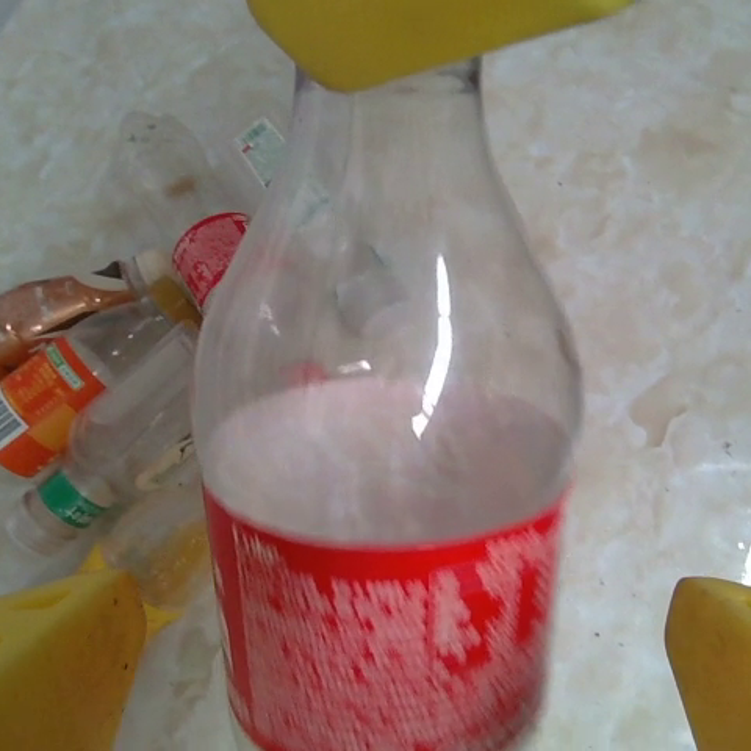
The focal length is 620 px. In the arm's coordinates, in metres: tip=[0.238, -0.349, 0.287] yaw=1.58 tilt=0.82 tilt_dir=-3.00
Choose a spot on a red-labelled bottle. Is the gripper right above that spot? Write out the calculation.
Red-labelled bottle: pixel (379, 517)
Where the gripper would land: (404, 605)
Error right in the picture ~ 0.000 m
Error up in the picture ~ 0.010 m
Picture right, in the arm's axes = (cos(yaw), sin(yaw)) = (cos(1.58), sin(1.58)) = (-0.009, 1.000)
Picture up, in the arm's axes = (-sin(yaw), cos(yaw)) = (-1.000, -0.009)
Move = error right * picture right + error up * picture up = 0.000 * (-0.009, 1.000) + 0.010 * (-1.000, -0.009) = (-0.010, 0.000) m
Goal = tip + move = (0.238, -0.349) + (-0.010, 0.000) = (0.228, -0.349) m
Length of the move = sqrt((-0.010)**2 + 0.000**2) = 0.010 m
Lined up (within 0.02 m)? 0.010 < 0.02, so yes
